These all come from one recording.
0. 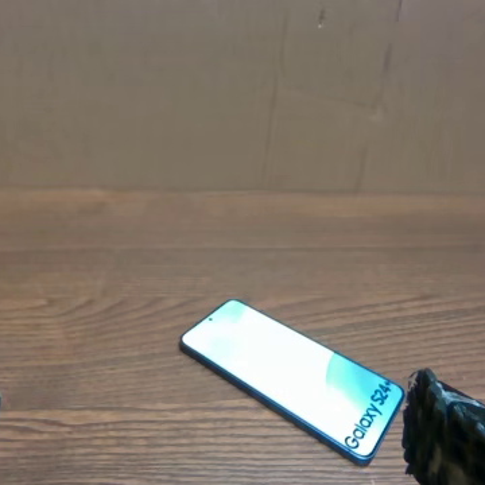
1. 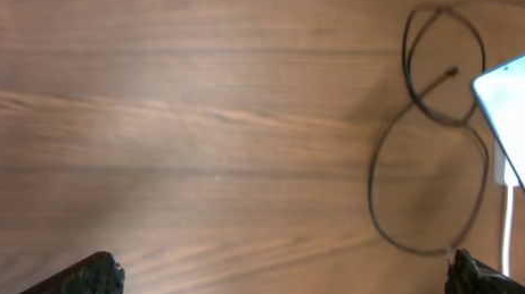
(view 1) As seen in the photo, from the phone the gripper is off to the left.
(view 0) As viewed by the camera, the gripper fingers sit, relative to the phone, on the left.
